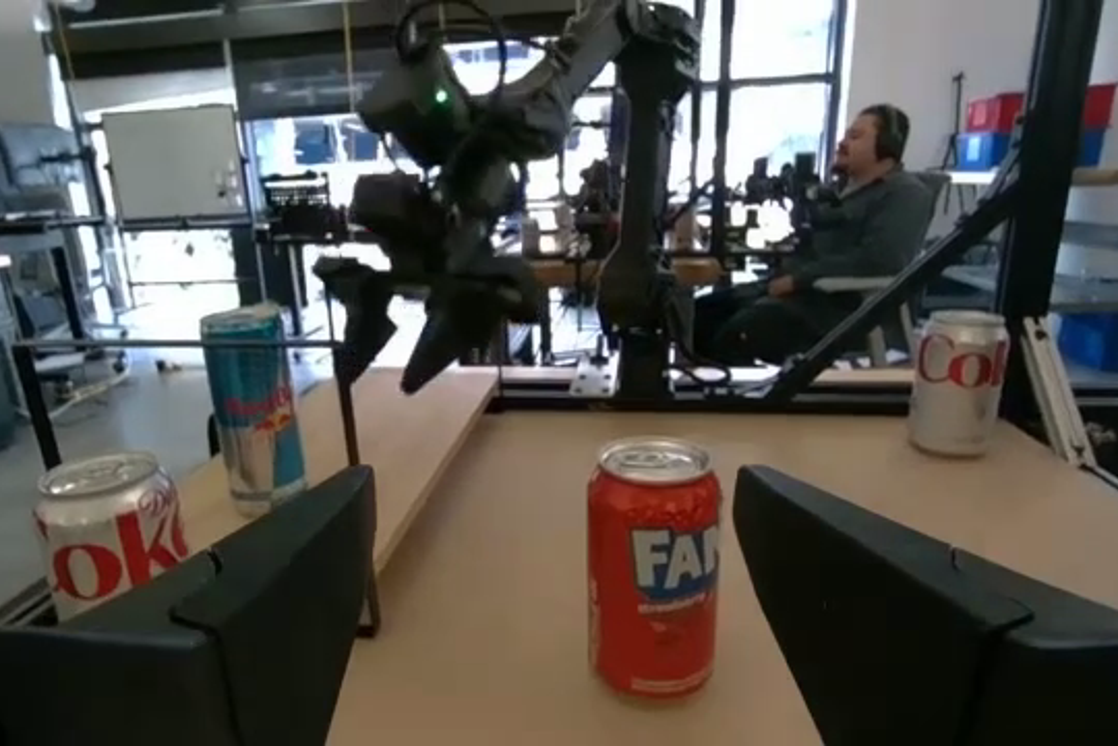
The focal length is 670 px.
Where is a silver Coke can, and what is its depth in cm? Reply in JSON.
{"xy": [965, 338], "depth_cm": 56.0}
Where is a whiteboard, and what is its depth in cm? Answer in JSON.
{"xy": [172, 146], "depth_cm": 419.8}
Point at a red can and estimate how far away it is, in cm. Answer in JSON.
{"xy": [657, 494], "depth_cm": 30.6}
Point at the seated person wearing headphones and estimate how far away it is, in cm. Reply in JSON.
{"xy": [762, 320], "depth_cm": 209.2}
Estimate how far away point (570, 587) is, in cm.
43.6
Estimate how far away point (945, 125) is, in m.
3.669
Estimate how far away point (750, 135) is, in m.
3.861
